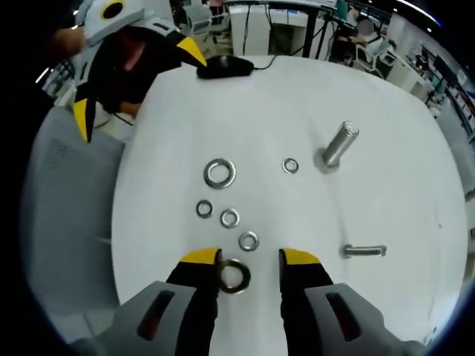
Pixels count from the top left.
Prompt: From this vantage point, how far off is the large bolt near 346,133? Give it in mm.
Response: 113 millimetres

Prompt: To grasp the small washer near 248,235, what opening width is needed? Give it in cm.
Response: 1.9 centimetres

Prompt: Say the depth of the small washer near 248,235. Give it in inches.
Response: 5.7 inches

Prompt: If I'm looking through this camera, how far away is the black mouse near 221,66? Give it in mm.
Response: 234 millimetres

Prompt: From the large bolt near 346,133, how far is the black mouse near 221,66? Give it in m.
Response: 0.248 metres

